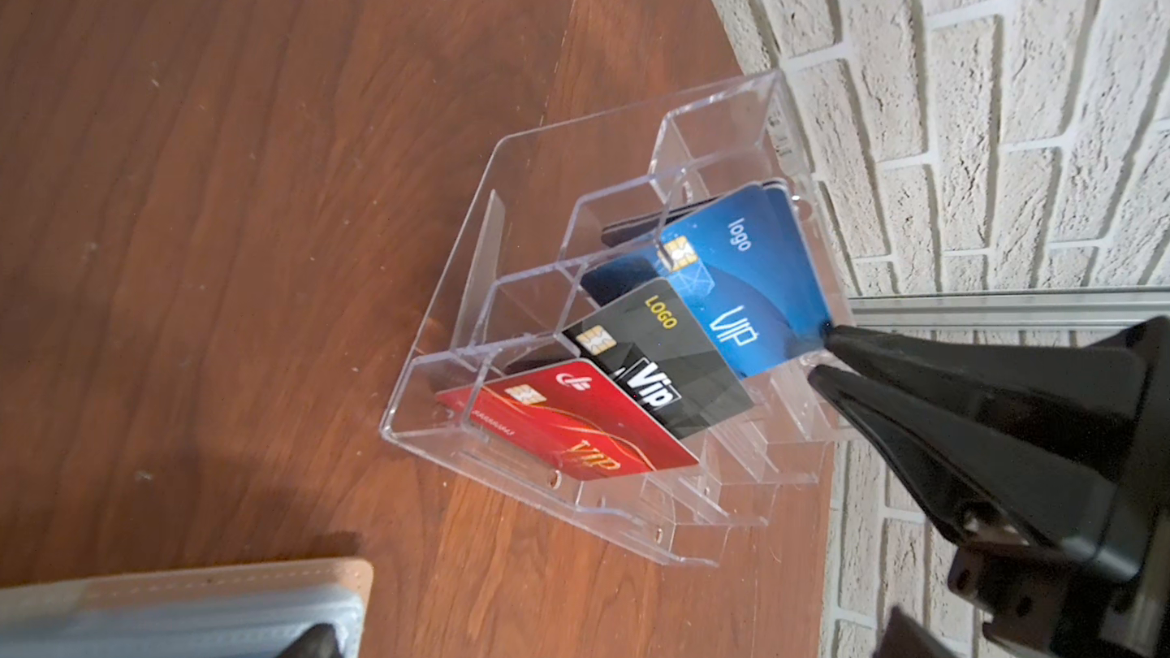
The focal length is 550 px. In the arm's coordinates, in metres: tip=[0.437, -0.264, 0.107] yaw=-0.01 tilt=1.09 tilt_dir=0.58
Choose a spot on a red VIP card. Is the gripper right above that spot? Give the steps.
Red VIP card: at (559, 409)
Where the gripper would land: (325, 545)
Offset right in the image: about 0.055 m
Offset up in the image: about 0.031 m
Image right, in the arm's axes = (cos(yaw), sin(yaw)) = (cos(-0.01), sin(-0.01)) = (1.000, -0.010)
Image up, in the arm's axes = (-sin(yaw), cos(yaw)) = (0.010, 1.000)
Move = offset right * image right + offset up * image up = 0.055 * (1.000, -0.010) + 0.031 * (0.010, 1.000) = (0.055, 0.030) m
Target = tip + move = (0.437, -0.264) + (0.055, 0.030) = (0.492, -0.234) m
Distance to move = sqrt(0.055^2 + 0.030^2) = 0.063 m
Lined up (within 0.02 m)? 0.063 >= 0.02, so no
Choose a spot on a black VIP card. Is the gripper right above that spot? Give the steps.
Black VIP card: at (645, 341)
Where the gripper would land: (325, 545)
Offset right in the image: about 0.061 m
Offset up in the image: about 0.050 m
Image right, in the arm's axes = (cos(yaw), sin(yaw)) = (cos(-0.01), sin(-0.01)) = (1.000, -0.010)
Image up, in the arm's axes = (-sin(yaw), cos(yaw)) = (0.010, 1.000)
Move = offset right * image right + offset up * image up = 0.061 * (1.000, -0.010) + 0.050 * (0.010, 1.000) = (0.061, 0.049) m
Target = tip + move = (0.437, -0.264) + (0.061, 0.049) = (0.498, -0.215) m
Distance to move = sqrt(0.061^2 + 0.049^2) = 0.078 m
Lined up (within 0.02 m)? 0.078 >= 0.02, so no
